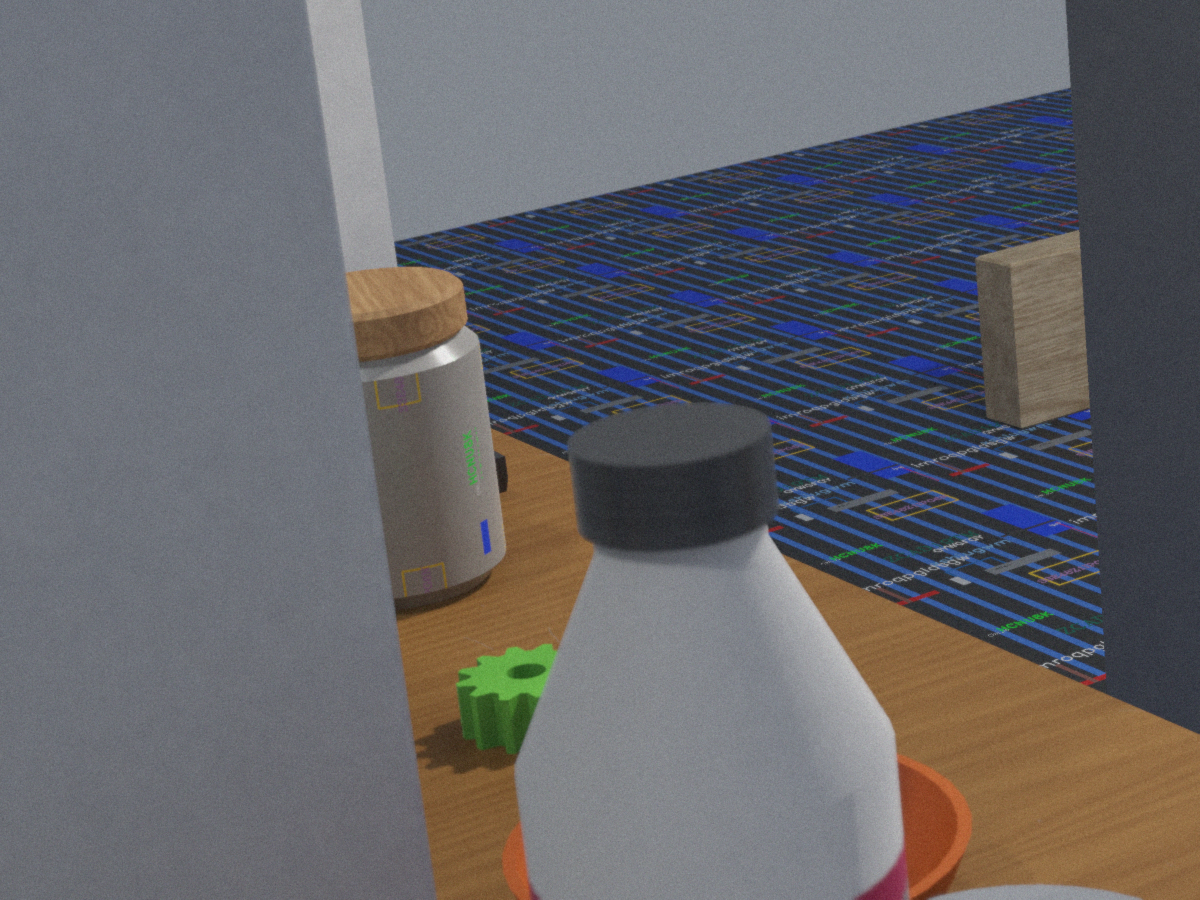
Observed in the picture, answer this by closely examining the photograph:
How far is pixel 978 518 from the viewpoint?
11.185ft

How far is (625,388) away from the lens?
418.8 cm

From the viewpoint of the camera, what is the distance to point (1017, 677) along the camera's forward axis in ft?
2.31

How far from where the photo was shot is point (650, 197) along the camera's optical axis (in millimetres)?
5583

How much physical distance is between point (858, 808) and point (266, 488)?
11.2 centimetres

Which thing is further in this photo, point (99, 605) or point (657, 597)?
point (99, 605)

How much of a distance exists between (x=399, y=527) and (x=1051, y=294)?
3.02 metres

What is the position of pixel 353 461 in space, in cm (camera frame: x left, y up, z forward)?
(4.0, -0.2, 42.8)

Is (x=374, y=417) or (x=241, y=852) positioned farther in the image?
(x=374, y=417)

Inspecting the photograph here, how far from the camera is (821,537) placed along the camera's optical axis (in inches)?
134.16

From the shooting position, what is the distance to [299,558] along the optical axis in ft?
1.41

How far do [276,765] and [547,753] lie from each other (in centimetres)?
6.9

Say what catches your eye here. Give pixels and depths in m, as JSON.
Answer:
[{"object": "bottle", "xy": [700, 691], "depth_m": 0.374}]

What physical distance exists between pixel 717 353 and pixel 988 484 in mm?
882

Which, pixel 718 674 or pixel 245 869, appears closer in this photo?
pixel 718 674

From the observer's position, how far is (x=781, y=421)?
12.859 feet

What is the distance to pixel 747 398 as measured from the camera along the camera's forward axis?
405.6cm

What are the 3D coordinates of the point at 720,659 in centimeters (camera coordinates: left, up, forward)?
(-1.7, -3.0, 37.4)
